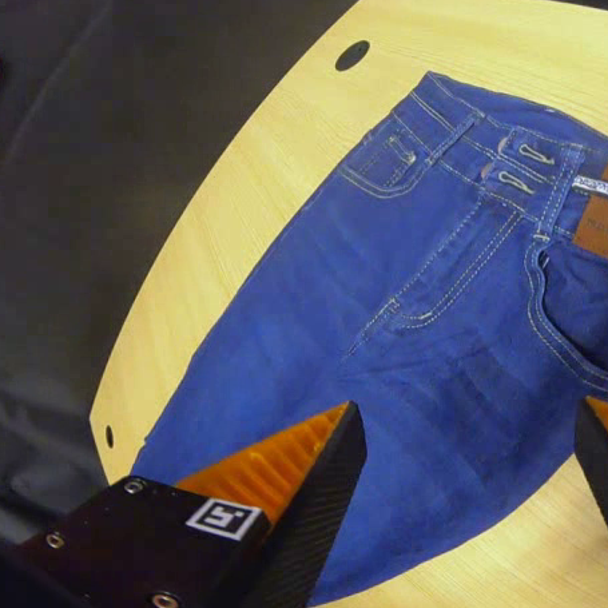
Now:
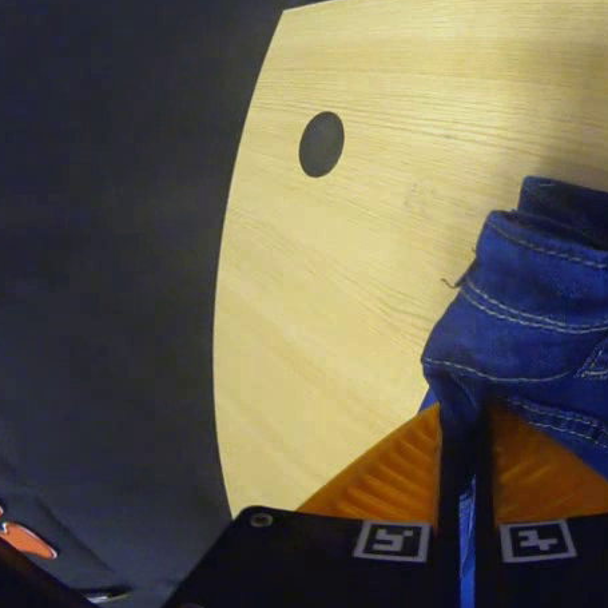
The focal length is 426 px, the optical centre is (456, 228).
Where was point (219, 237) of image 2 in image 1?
[258, 104]
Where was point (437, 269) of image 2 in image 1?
[372, 118]
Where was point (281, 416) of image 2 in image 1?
[222, 221]
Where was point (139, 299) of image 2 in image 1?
[185, 110]
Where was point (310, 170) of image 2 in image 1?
[339, 67]
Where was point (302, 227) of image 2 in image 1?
[315, 98]
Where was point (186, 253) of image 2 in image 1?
[232, 100]
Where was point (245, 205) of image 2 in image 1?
[287, 86]
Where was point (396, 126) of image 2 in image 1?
[396, 51]
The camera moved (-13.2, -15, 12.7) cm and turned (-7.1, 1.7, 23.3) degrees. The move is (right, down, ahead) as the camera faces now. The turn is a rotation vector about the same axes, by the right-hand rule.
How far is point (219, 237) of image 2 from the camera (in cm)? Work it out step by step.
Match in image 1: (258, 104)
Lens distortion: too large to triangulate
Depth: about 40.9 cm
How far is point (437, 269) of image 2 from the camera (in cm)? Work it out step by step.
Match in image 1: (372, 118)
Lens distortion: too large to triangulate
Depth: about 25.0 cm
